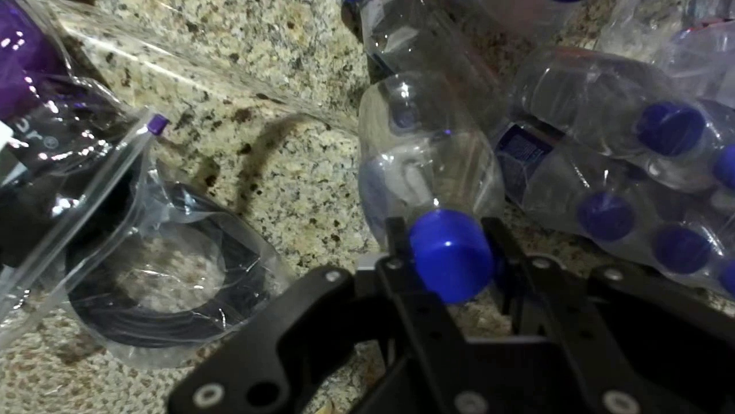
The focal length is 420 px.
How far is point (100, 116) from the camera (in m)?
0.223
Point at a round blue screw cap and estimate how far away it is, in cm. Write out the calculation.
Pixel: (452, 255)
Endpoints: (431, 211), (470, 298)
Size in the image = √((470 − 431)² + (298 − 211)²) = 95 px
True size ≈ 3.4 cm
Depth = focal length × true size / size in the image = 420 × 3.4 / 95 = 15.0 cm
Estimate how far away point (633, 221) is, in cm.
27.3
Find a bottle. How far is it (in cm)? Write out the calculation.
Pixel: (429, 181)
Endpoints: (362, 206), (498, 169)
Size in the image = √((498 − 362)² + (206 − 169)²) = 141 px
True size ≈ 6.1 cm
Depth = focal length × true size / size in the image = 420 × 6.1 / 141 = 18.2 cm
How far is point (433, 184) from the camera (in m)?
0.171
